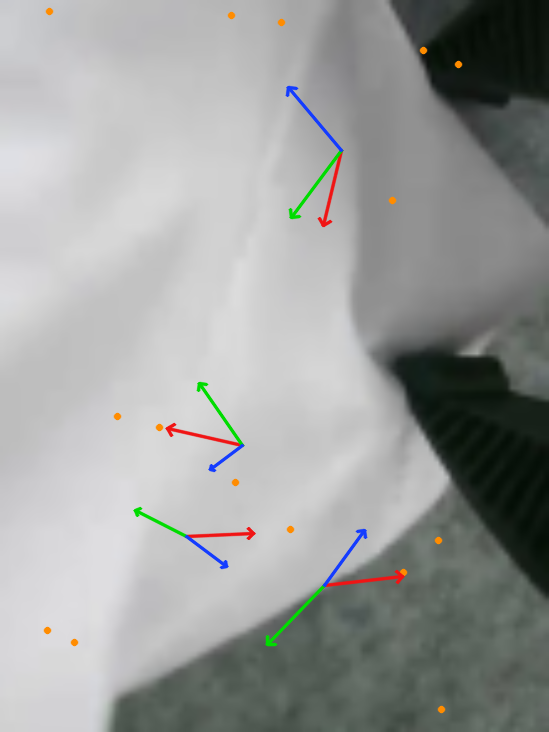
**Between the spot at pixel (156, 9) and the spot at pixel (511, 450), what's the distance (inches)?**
3.7

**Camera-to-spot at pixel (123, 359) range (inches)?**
4.8

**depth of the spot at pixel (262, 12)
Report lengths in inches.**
4.8

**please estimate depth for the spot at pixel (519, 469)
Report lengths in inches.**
3.7

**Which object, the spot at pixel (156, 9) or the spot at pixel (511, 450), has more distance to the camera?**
spot at pixel (156, 9)

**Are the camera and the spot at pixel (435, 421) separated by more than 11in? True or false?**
false

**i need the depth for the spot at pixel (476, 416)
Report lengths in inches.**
4.1

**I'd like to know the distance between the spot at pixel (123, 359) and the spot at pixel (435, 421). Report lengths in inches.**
2.1

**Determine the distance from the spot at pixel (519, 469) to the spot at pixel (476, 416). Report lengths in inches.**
0.5

